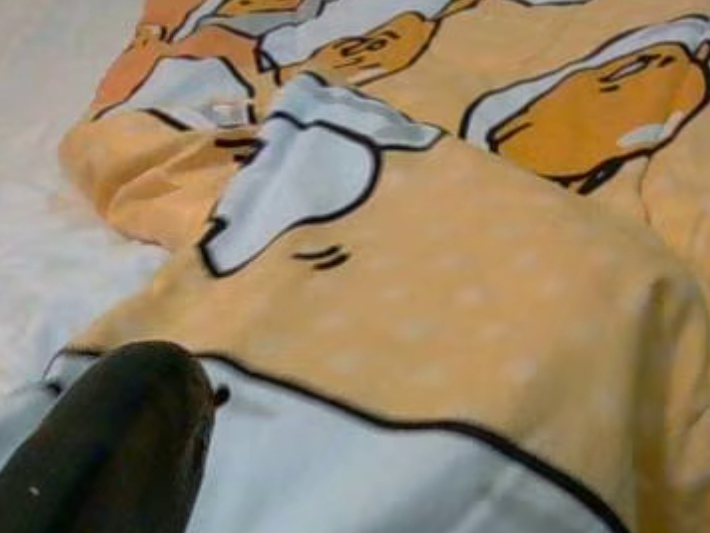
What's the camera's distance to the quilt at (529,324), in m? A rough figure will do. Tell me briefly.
Seen from the camera, the quilt at (529,324) lies at a depth of 0.28 m.

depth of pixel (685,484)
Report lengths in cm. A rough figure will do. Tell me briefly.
In this image, the depth of pixel (685,484) is roughly 28 cm.

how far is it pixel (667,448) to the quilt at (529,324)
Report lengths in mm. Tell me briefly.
As the crow flies, pixel (667,448) to the quilt at (529,324) is 70 mm.

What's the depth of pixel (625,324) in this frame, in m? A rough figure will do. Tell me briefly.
From the lens, pixel (625,324) is about 0.28 m away.

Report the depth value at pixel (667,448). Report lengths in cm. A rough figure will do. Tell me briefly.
The distance between the lens and pixel (667,448) is 28 cm.

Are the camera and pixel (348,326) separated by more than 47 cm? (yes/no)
no

